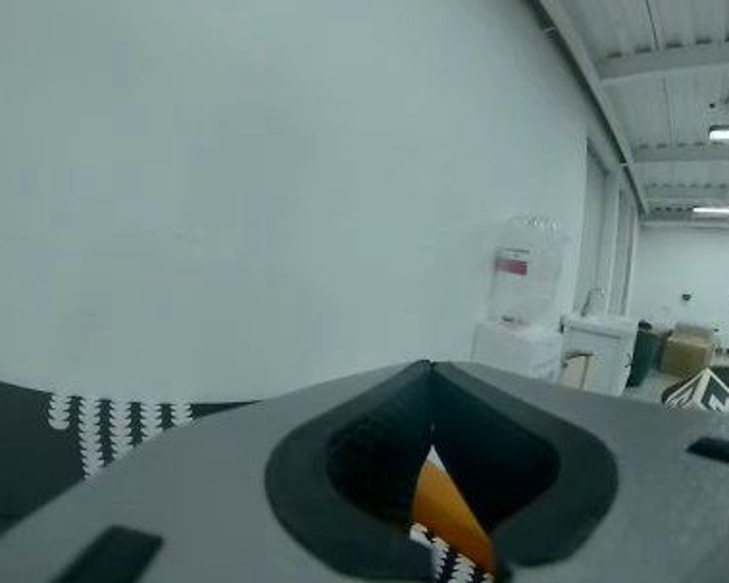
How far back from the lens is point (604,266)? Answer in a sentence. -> Point (604,266) appears at a camera distance of 108.4 inches.
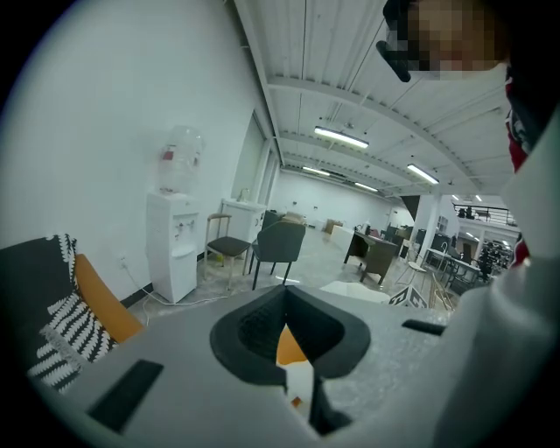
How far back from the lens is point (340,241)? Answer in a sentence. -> Point (340,241) appears at a camera distance of 147.8 inches.
